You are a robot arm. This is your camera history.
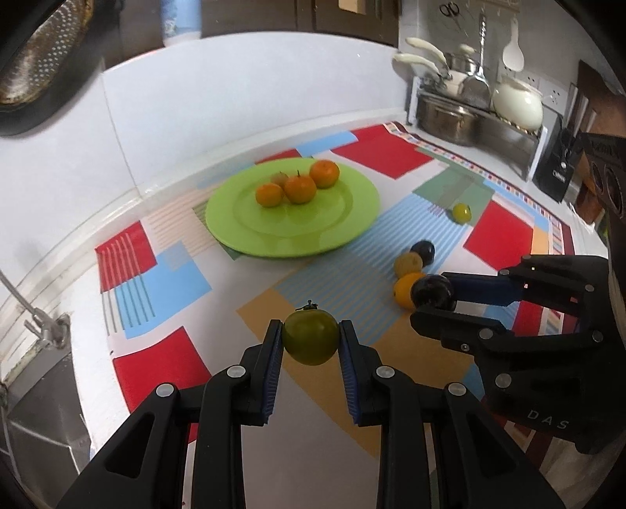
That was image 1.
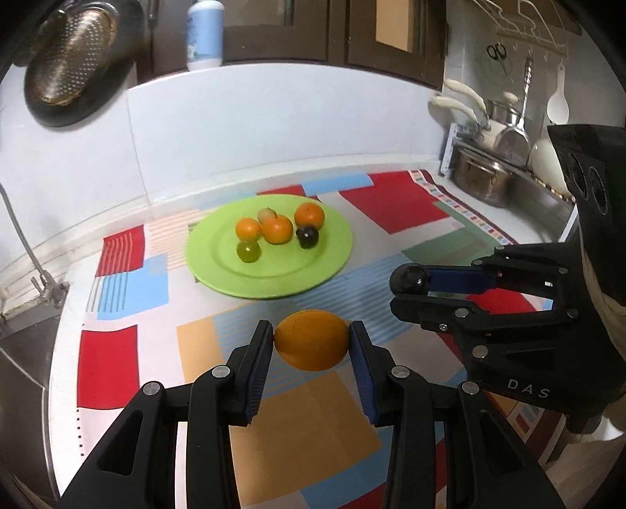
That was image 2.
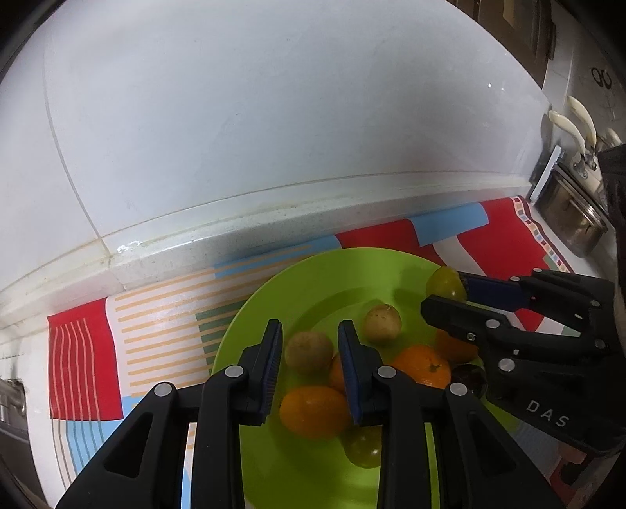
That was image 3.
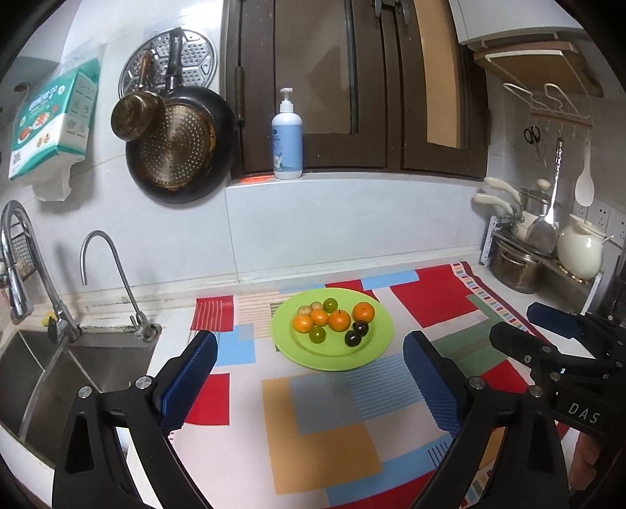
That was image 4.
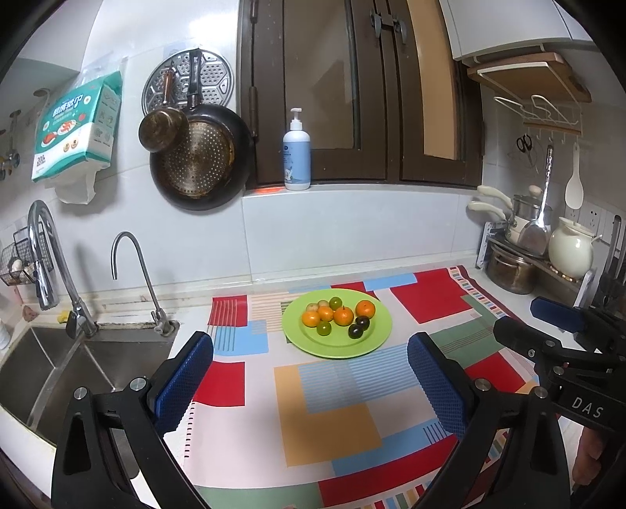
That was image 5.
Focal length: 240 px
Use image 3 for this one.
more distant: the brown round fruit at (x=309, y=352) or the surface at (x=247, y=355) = The brown round fruit at (x=309, y=352)
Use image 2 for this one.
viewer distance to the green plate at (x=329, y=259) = 0.280 meters
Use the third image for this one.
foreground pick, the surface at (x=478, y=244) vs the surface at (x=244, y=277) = The surface at (x=244, y=277)
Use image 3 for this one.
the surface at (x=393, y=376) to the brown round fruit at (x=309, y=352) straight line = 0.063 meters
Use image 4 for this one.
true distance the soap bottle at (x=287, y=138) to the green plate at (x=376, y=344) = 0.402 meters
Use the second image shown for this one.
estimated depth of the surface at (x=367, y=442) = 0.144 meters
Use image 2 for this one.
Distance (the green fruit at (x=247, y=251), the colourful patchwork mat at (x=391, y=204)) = 0.287 meters
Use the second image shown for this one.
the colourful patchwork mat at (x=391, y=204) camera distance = 0.422 meters
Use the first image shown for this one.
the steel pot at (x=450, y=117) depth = 0.471 meters
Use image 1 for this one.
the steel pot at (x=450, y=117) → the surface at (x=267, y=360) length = 0.697 meters
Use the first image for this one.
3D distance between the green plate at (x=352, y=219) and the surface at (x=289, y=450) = 0.234 meters
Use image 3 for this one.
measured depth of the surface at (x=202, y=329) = 0.155 meters
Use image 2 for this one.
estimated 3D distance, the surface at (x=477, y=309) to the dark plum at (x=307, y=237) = 0.222 meters
